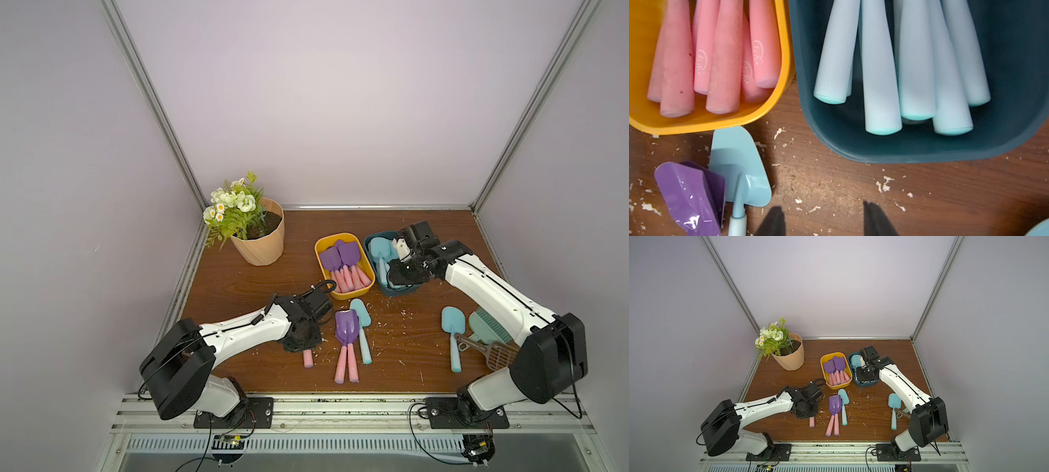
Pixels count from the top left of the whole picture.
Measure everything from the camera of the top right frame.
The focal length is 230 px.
how much to nudge the hand left or right for the blue box @ (1033, 59) Right 15.1 centimeters
How much higher or lower than the tool line is the blue box @ (1033, 59), as seen by the wrist camera? Up 3.4 centimeters
distance camera the blue box @ (1033, 59) 15.7 centimeters
